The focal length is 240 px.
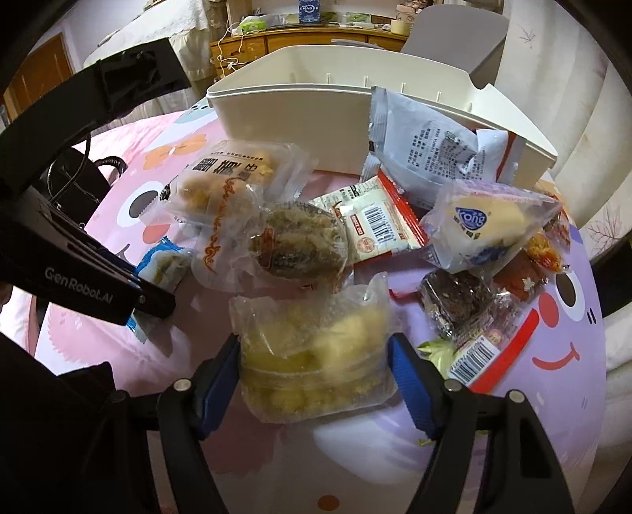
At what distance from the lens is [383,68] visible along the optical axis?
0.264 m

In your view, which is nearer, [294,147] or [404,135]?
[404,135]

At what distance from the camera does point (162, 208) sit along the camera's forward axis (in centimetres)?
15.6

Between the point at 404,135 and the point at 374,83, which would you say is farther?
the point at 374,83

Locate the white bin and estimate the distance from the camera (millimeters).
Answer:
[316,119], 157 millimeters

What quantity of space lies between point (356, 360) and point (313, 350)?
2.1 cm

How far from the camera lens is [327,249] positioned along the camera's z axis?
0.418 ft

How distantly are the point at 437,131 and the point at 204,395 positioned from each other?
178 mm

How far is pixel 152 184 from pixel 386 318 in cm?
28.7

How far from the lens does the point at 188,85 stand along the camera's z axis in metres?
0.930

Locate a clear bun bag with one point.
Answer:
[486,229]

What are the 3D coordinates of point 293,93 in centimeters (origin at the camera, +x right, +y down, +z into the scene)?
(-1.7, -12.8, 13.8)

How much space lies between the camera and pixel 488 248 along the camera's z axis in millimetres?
109

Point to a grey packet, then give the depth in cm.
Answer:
(419, 146), 12.8 cm

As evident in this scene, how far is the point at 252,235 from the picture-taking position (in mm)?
126

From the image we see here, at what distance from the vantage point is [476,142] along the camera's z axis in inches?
4.52

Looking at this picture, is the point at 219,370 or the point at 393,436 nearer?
the point at 219,370

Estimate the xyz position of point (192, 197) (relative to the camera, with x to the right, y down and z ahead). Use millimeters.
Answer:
(-90, -54, 153)

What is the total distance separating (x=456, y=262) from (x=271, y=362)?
114 mm

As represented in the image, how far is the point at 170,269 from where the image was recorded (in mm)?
143

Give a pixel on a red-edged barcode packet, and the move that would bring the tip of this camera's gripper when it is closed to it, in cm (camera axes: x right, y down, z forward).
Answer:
[375,225], offset (3.7, -6.6, 2.3)
